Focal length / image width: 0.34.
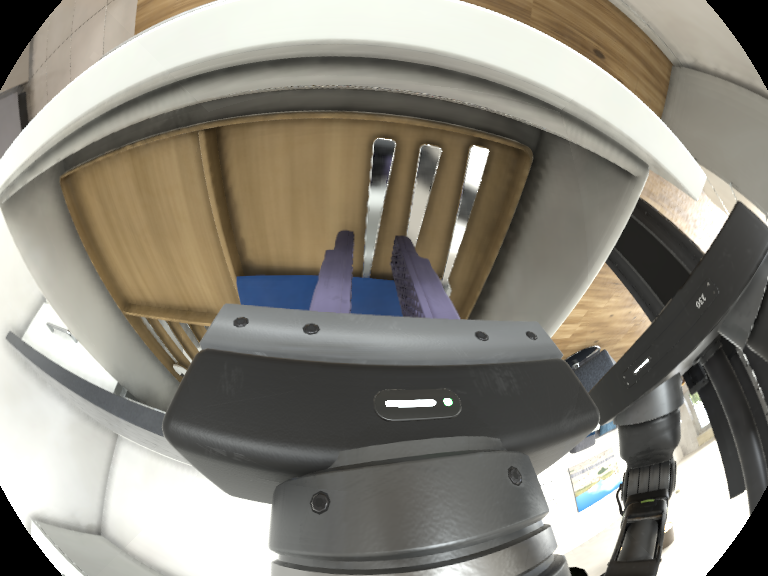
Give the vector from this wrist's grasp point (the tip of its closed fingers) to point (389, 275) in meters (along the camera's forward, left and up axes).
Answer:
(0.060, -0.013, -0.016)

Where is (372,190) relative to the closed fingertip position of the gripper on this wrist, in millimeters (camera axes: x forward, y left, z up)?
(-4, 0, 43)

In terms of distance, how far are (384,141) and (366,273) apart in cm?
11.6

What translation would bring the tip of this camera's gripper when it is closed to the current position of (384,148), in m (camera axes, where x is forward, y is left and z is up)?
(-0.025, -0.008, 0.066)

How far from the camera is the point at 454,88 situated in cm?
6.3

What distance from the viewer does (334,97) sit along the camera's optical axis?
0.139m

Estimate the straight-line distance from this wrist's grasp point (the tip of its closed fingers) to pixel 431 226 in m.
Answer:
0.059

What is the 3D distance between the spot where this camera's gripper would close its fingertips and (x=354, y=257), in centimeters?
4.8

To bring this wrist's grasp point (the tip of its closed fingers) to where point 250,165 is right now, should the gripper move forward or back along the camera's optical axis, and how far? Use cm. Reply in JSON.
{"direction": "back", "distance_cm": 2.1}

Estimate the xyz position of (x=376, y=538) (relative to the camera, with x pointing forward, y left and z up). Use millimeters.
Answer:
(23, 1, -33)

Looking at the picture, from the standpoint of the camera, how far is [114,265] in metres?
0.205

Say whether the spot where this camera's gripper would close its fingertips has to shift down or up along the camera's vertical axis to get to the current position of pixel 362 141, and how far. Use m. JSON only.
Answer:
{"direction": "up", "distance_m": 0.073}

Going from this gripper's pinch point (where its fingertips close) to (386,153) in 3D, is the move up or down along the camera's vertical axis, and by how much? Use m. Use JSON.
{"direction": "up", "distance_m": 0.064}

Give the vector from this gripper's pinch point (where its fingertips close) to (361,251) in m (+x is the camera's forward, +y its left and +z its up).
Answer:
(0.040, 0.012, 0.004)

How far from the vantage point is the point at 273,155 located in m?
0.160

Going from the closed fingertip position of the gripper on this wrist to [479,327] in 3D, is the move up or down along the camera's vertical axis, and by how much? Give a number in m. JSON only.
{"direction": "down", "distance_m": 0.041}

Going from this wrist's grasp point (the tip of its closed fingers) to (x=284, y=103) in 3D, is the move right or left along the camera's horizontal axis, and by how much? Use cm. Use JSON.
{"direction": "left", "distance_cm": 6.0}

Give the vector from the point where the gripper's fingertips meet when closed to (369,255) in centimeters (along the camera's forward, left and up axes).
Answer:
(3.6, 0.4, 0.0)

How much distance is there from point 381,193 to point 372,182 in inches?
0.43
